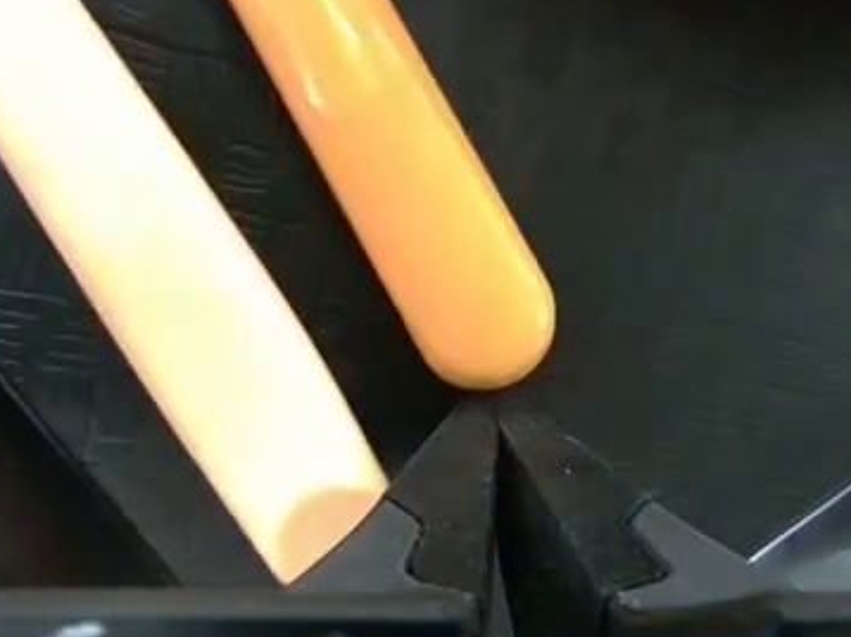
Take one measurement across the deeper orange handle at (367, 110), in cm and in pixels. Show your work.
True size ≈ 1.7 cm
Edge pixels: (309, 142), (430, 76)
Size in pixels = √((430 - 309)² + (142 - 76)²) = 138 px
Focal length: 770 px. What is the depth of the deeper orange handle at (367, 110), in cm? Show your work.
Distance = focal length · true size / size in pixels = 770 · 1.7 / 138 = 9.5 cm
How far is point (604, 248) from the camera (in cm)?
11.3
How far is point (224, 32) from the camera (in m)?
0.09
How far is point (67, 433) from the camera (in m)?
0.10
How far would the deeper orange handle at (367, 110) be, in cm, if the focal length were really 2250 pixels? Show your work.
Distance = focal length · true size / size in pixels = 2250 · 1.7 / 138 = 27.7 cm
